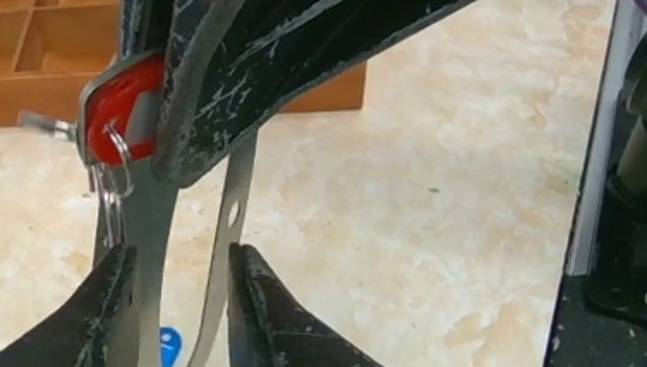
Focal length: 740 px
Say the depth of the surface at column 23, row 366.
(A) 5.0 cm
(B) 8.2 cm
B

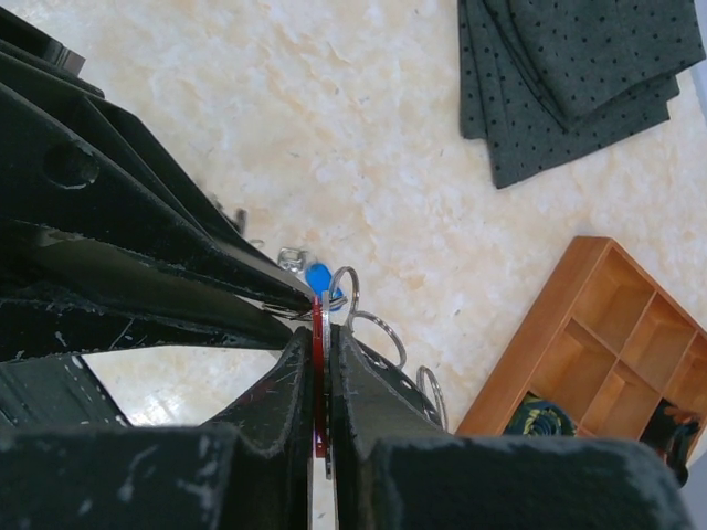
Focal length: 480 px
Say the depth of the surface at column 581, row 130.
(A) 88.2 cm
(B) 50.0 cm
B

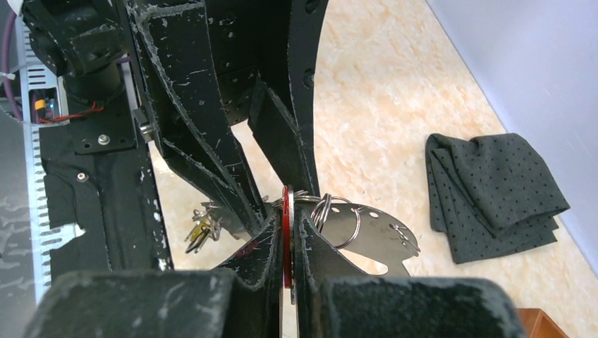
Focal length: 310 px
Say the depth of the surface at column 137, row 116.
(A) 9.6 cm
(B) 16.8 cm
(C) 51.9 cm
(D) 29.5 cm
B

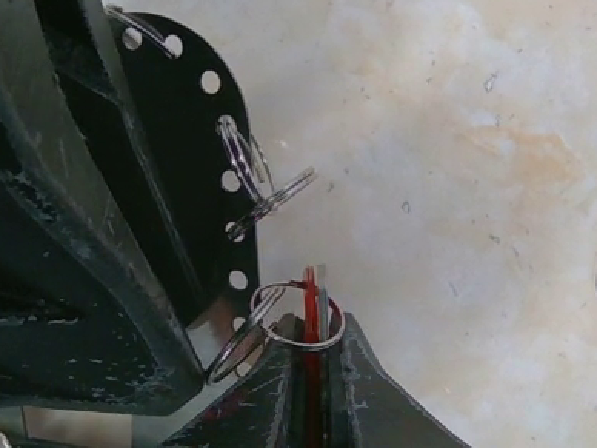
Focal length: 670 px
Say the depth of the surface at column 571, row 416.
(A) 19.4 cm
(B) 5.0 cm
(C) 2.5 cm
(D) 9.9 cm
A

